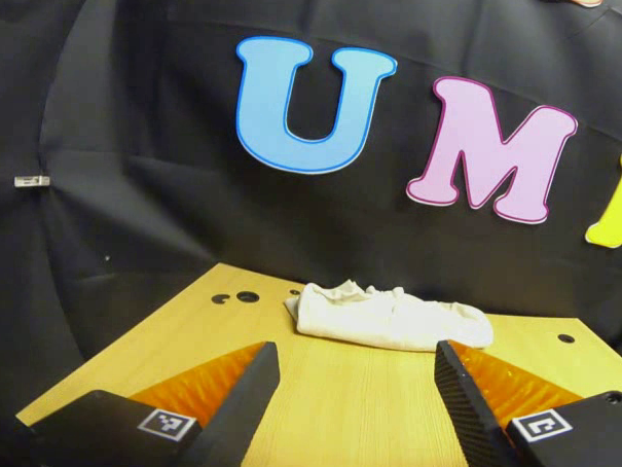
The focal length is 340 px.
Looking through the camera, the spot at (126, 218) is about 0.771 metres away.
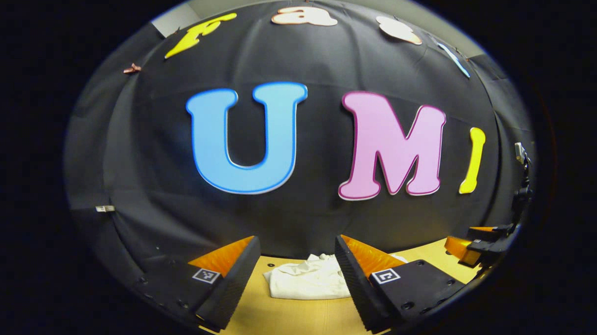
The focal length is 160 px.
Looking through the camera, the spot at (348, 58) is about 0.330 metres away.
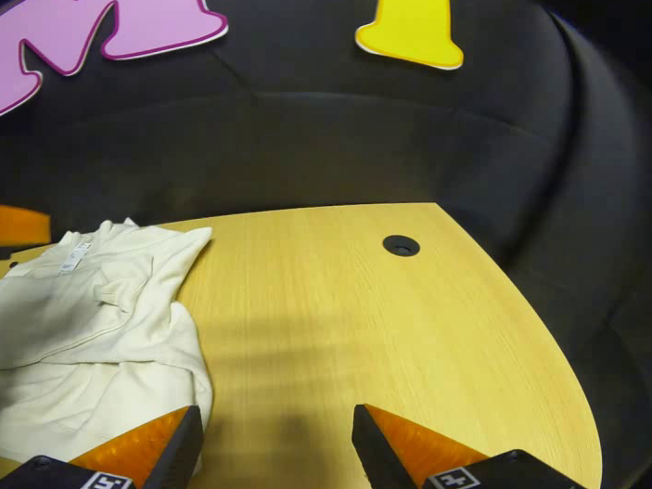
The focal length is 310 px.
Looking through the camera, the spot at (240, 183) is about 0.448 metres away.
